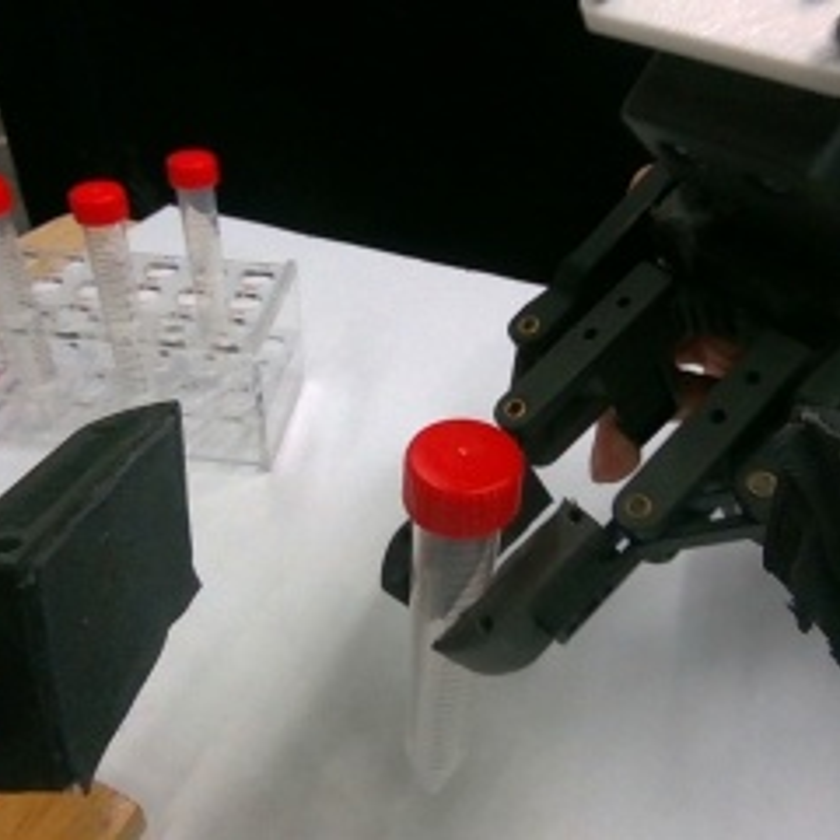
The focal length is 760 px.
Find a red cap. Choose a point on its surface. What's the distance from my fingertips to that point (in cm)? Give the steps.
Where the fingertips would meet: pixel (474, 471), depth: about 11.4 cm
Red cap: pixel (463, 460), depth: about 13.5 cm
Ahead = object depth - fingertip depth = 13.5 - 11.4 = 2.1 cm
Right of the fingertips: about 0.0 cm
Down from the fingertips: about -0.1 cm
Distance = sqrt(ahead^2 + right^2 + down^2) = sqrt(2.1^2 + 0.0^2 + (-0.1)^2) = 2.1 cm
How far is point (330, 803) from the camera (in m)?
0.24
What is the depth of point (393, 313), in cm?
49.0
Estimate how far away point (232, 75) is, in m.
1.20
